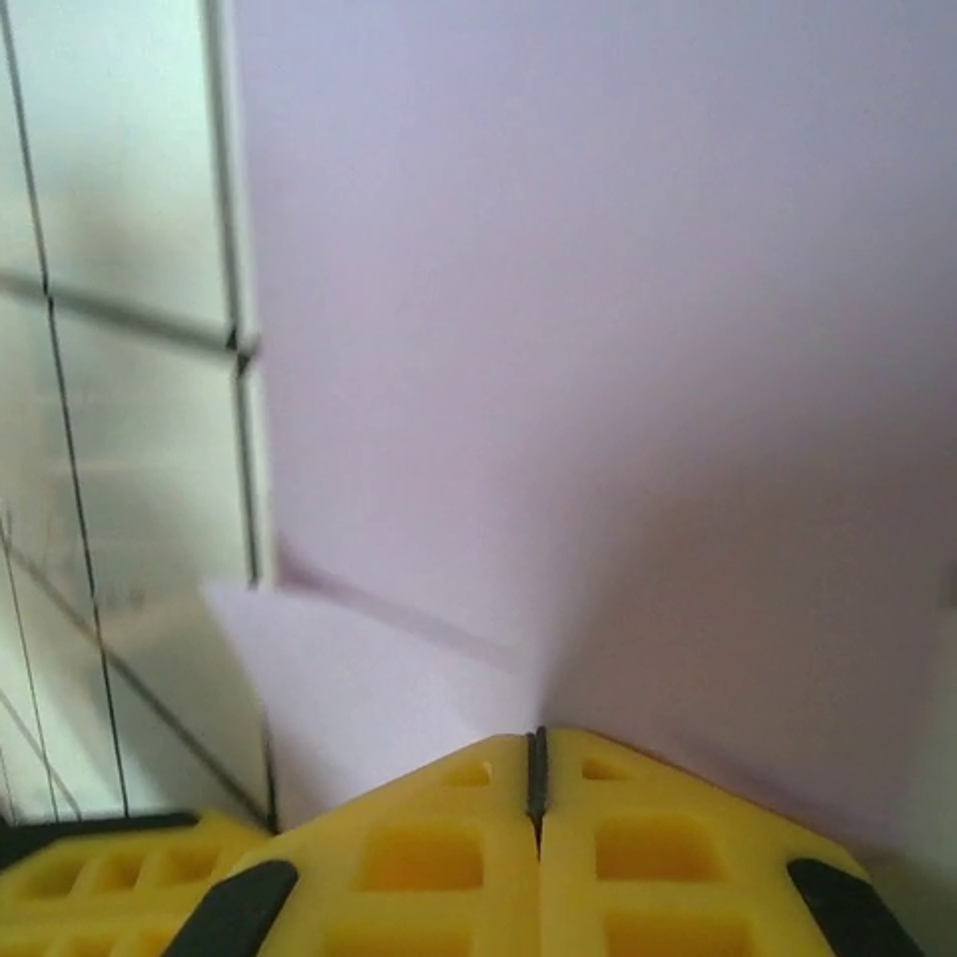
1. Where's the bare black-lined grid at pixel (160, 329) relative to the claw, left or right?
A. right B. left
B. left
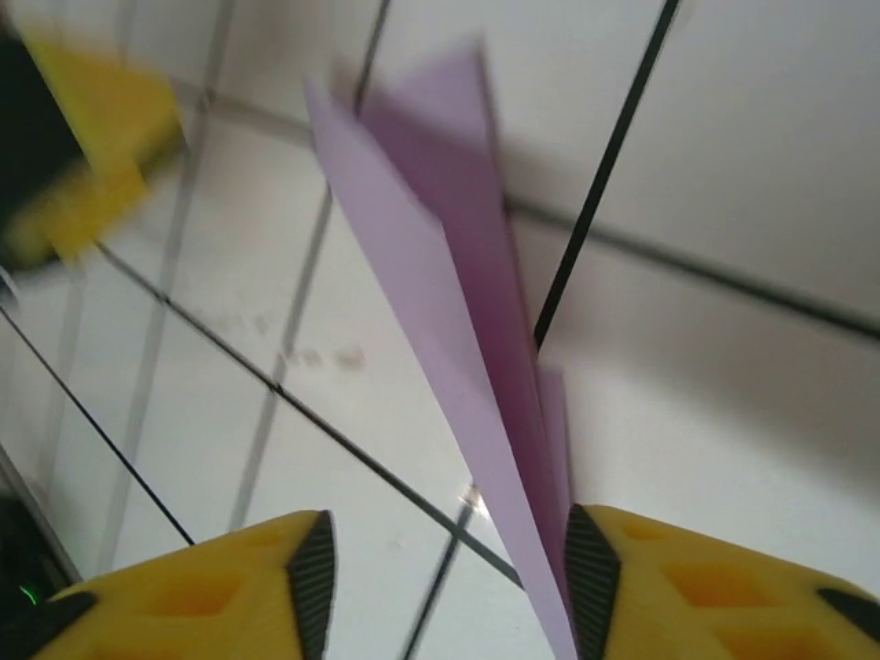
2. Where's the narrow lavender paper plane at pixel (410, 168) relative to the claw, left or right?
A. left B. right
A. left
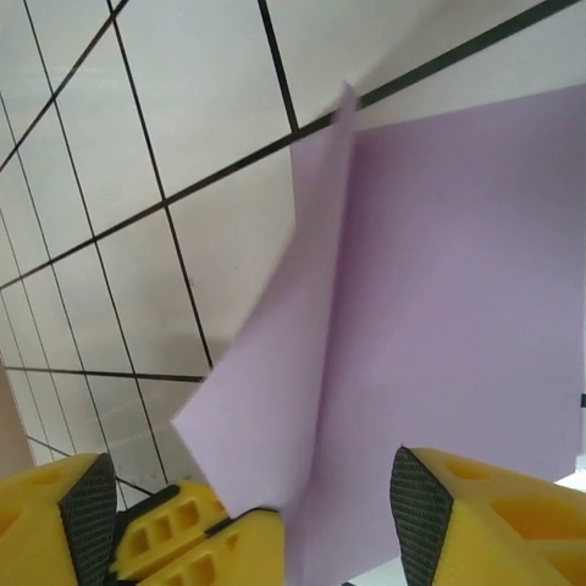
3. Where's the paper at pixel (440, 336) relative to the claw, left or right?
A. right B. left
A. right
